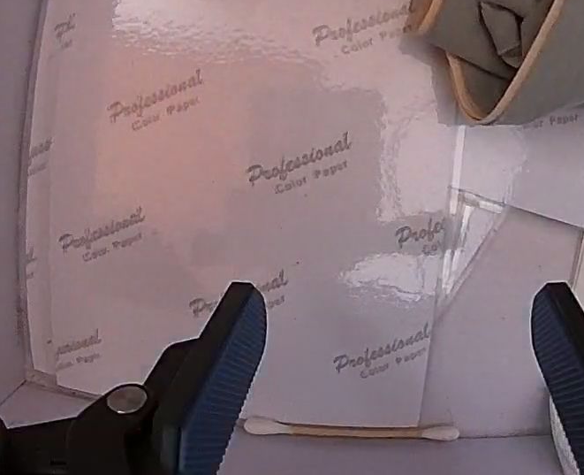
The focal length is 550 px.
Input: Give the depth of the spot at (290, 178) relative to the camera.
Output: approx. 195 millimeters
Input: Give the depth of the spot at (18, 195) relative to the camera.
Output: approx. 204 millimeters
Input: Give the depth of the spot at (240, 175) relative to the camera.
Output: approx. 197 millimeters
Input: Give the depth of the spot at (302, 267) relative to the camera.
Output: approx. 203 millimeters
